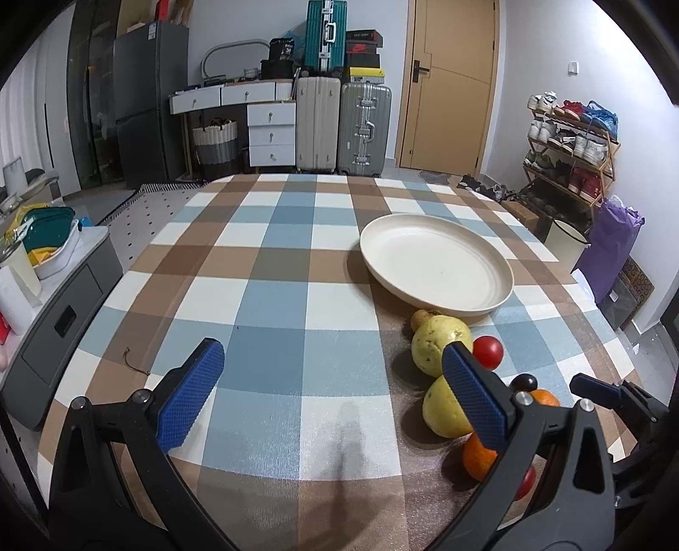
Comparing the surface at [461, 369] and the surface at [369, 53], the more distant object is the surface at [369, 53].
The distance from the camera to the surface at [289, 59] is 1.62 meters.
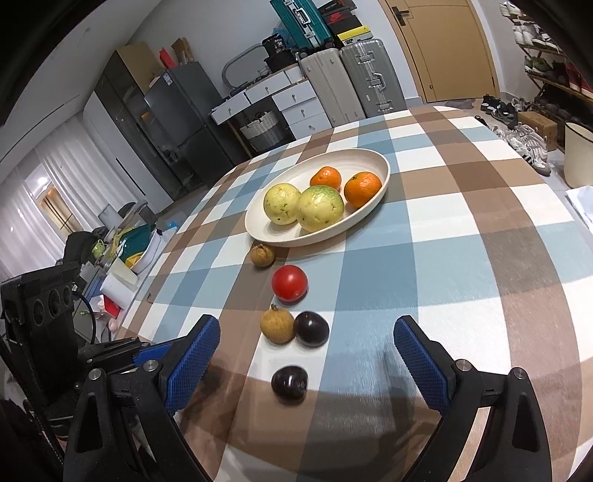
Comparing the surface at [397, 195] and the surface at [234, 386], the more distant object is the surface at [397, 195].
The distance from the camera to the surface at [330, 289] is 0.21 meters.
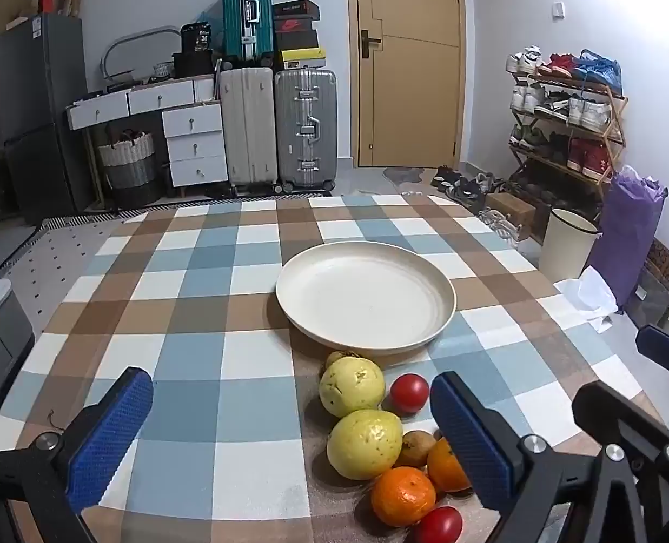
Comparing the surface at [106, 81] and the surface at [224, 232], the more distant object is the surface at [106, 81].
The distance from the camera to the surface at [403, 40] is 2.22 meters.
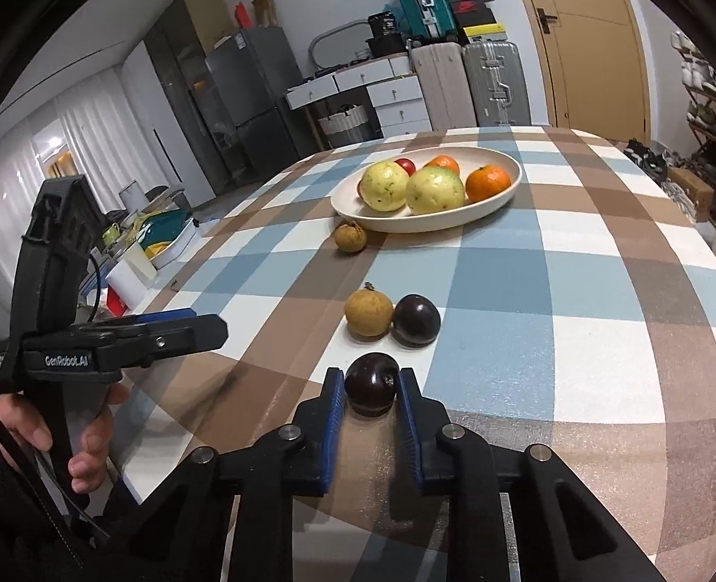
Comparing the surface at [268, 74] and the surface at [234, 372], the more distant object is the surface at [268, 74].
The distance from the camera to the surface at [274, 329] is 0.22 meters.
